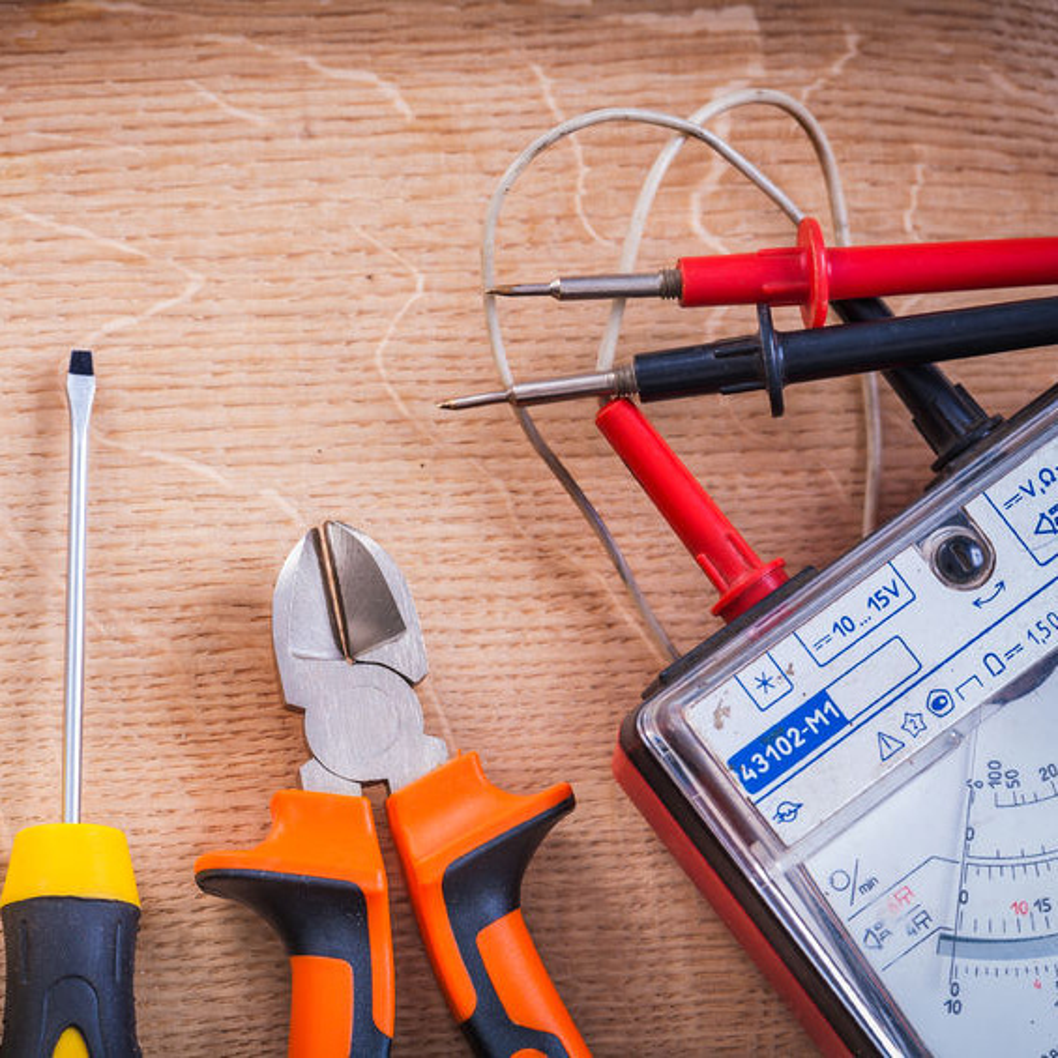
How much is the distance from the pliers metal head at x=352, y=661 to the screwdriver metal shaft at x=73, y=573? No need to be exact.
Around 5cm.
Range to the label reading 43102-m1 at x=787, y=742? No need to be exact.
Around 25cm.
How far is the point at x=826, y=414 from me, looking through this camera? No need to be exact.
Around 30cm.
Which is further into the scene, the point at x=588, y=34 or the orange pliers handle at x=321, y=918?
The point at x=588, y=34.
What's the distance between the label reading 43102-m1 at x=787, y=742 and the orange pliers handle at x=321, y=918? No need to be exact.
Around 8cm.
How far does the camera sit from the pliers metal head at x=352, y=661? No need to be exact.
Around 27cm.
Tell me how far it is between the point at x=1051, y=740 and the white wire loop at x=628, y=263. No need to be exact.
Around 11cm.
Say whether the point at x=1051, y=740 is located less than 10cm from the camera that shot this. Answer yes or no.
No.
